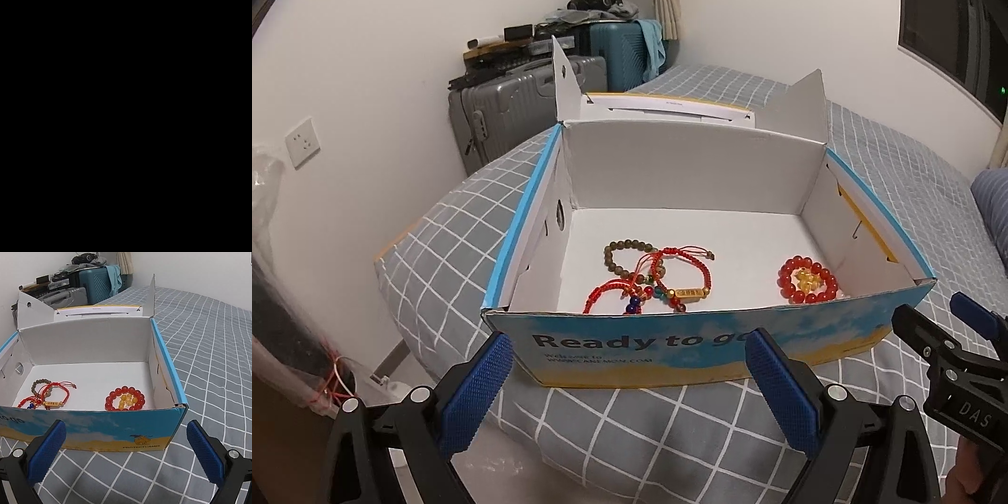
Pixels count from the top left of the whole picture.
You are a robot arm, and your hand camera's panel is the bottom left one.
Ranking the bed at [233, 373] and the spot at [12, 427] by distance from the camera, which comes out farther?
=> bed at [233, 373]
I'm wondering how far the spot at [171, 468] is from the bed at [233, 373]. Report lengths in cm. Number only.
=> 31.9
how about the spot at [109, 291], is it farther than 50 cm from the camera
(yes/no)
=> yes
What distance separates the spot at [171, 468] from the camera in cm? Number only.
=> 18.2
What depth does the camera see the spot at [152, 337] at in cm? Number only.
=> 29.2
